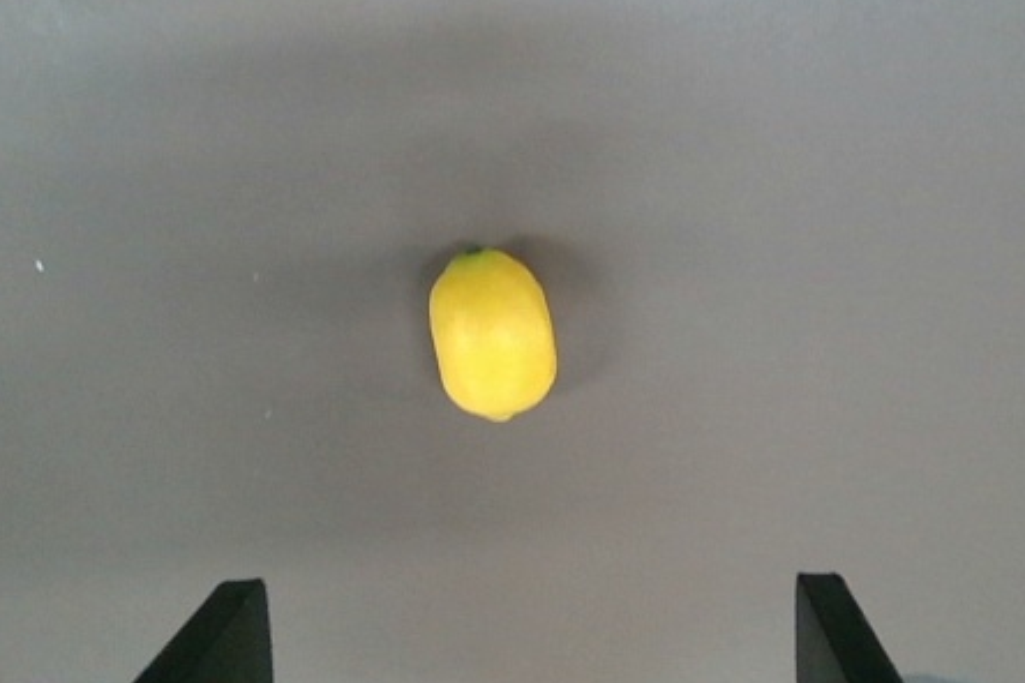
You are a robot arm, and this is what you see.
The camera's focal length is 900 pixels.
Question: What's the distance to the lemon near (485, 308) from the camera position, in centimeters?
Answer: 43cm

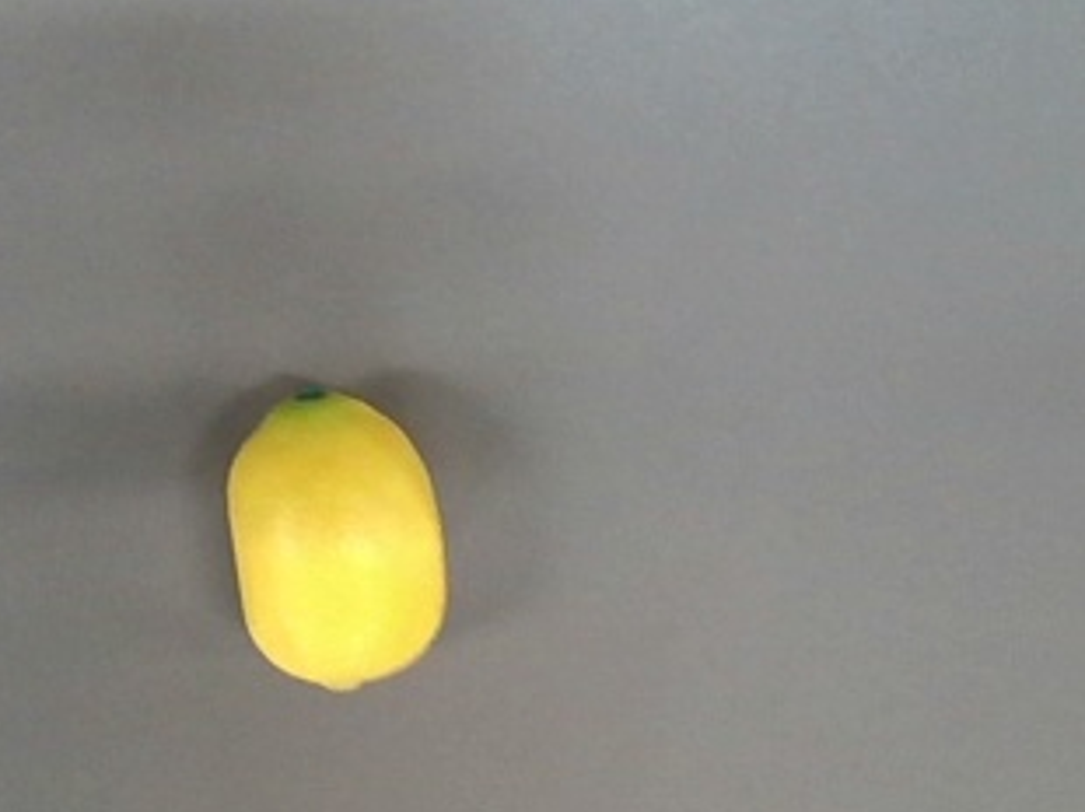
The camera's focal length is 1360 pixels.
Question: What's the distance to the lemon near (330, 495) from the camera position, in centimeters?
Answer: 37cm

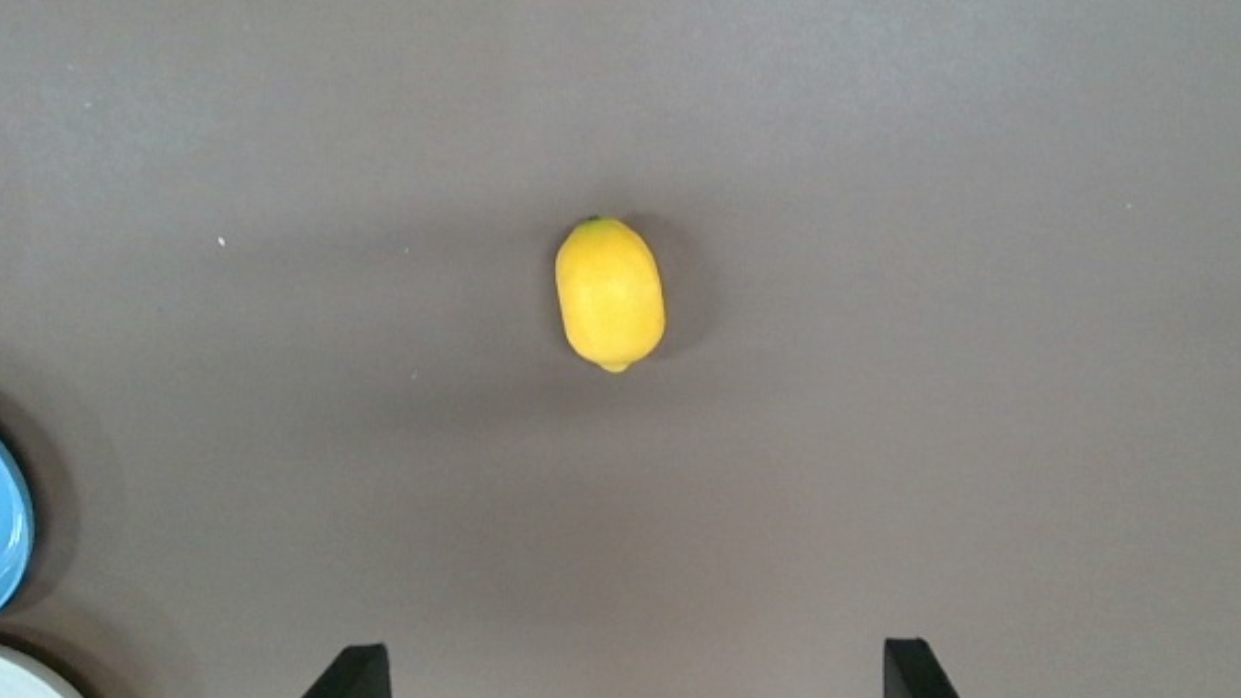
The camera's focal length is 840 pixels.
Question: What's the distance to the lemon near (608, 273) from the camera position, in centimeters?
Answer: 47cm

